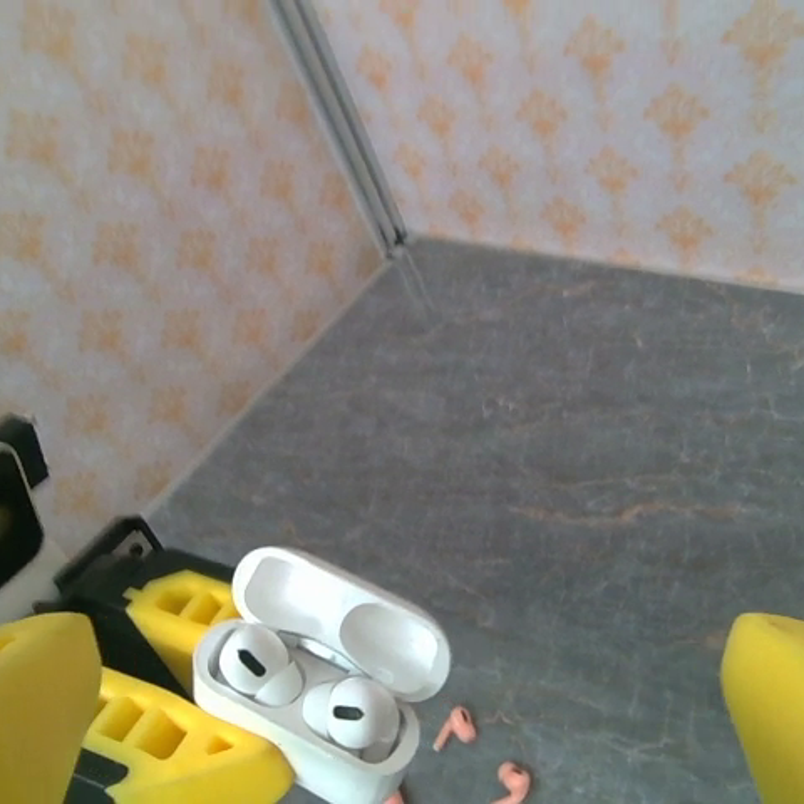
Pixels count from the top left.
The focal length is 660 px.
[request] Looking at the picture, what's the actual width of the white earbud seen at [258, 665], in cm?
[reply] 1.5 cm
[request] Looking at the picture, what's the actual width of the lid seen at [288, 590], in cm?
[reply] 1.8 cm
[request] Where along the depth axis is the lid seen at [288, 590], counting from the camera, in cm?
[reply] 17.2 cm
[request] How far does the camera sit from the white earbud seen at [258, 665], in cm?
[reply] 15.7 cm
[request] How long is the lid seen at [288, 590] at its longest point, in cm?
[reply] 6.1 cm
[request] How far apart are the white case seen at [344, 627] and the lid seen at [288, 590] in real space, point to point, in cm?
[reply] 1.8 cm
